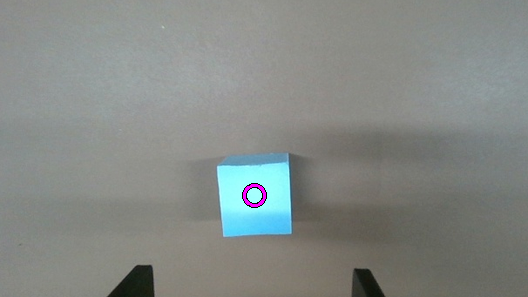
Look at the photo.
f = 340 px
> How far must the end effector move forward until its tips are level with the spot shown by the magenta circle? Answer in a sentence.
For the fingertips to be even with the spot shown by the magenta circle, the arm must advance 0.109 m.
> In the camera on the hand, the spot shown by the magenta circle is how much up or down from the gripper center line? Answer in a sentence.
In the tool frame, the up-or-down offset from the tool line to the spot shown by the magenta circle is 0.025 m up.
